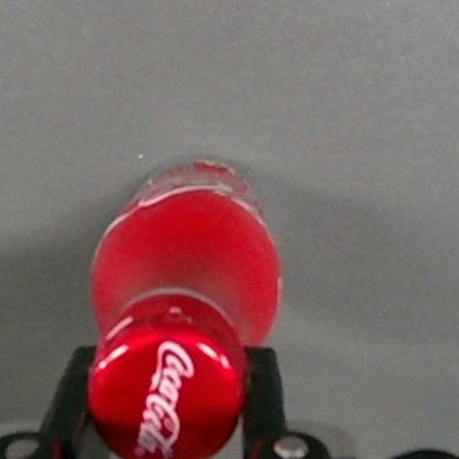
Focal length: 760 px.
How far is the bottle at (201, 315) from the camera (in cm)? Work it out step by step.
Real size ≈ 4.3 cm
Endpoints: (97, 312), (272, 318)
Size in the image = sqrt((272 - 97)^2 + (318 - 312)^2) = 175 px
Distance = focal length * real size / size in the image = 760 * 4.3 / 175 = 18.7 cm
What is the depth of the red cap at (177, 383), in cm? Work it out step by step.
Real size ≈ 2.6 cm
Endpoints: (97, 359), (241, 403)
Size in the image = sqrt((241 - 97)^2 + (403 - 359)^2) = 151 px
Distance = focal length * real size / size in the image = 760 * 2.6 / 151 = 13.1 cm
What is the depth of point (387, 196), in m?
0.310
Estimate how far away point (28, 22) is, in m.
0.308
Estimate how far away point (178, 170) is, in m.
0.268
